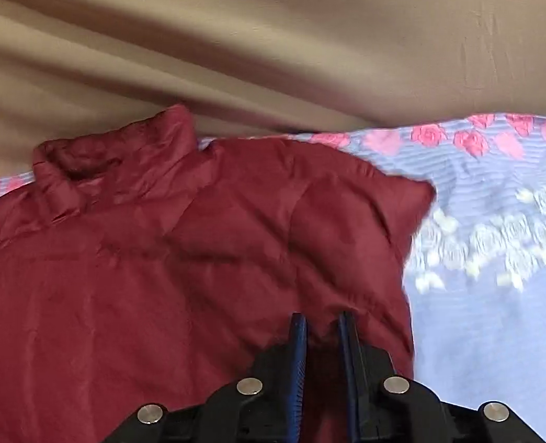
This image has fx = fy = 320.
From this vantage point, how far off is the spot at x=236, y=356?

12.5 cm

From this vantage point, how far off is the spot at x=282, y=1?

18.6 cm

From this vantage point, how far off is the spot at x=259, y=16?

19.5 cm

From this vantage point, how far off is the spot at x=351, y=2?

18.4 cm

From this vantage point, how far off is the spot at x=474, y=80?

22.0 cm

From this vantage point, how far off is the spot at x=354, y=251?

14.4 cm

